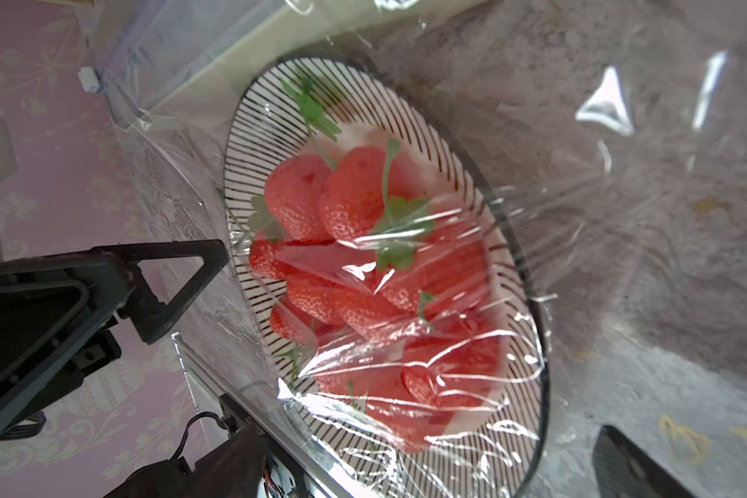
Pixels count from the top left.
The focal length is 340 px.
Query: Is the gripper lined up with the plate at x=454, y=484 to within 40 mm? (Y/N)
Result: N
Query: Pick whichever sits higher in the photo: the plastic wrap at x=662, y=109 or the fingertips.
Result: the plastic wrap at x=662, y=109
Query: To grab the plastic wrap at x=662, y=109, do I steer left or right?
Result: right
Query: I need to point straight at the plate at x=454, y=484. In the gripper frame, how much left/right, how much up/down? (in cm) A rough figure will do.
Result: right: 1 cm and down: 6 cm
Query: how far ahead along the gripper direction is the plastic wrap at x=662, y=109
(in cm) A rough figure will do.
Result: 4 cm
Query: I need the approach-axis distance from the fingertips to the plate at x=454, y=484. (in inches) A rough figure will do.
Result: 1 in
